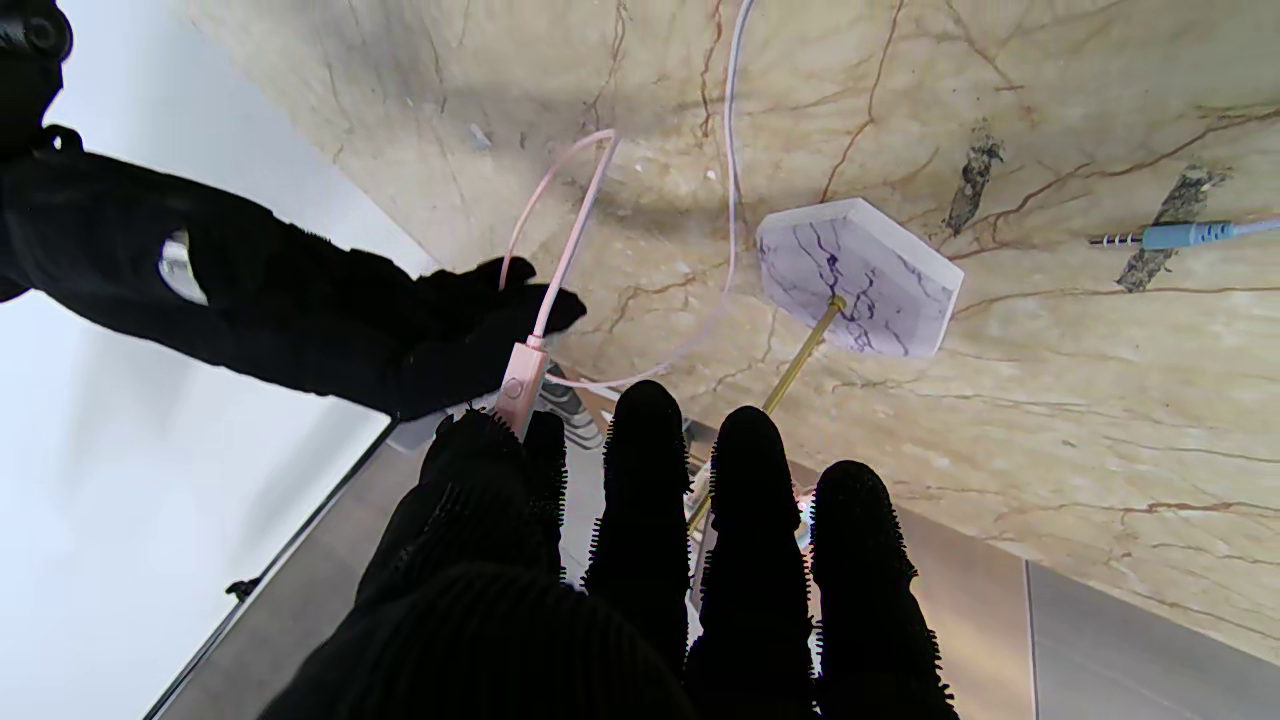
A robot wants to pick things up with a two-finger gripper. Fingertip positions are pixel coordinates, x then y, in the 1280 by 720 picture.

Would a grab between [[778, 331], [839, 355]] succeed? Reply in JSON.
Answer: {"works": true}

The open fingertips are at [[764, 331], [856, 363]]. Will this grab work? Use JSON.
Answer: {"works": true}

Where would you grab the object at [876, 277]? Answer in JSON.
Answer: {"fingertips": [[787, 324], [839, 354]]}

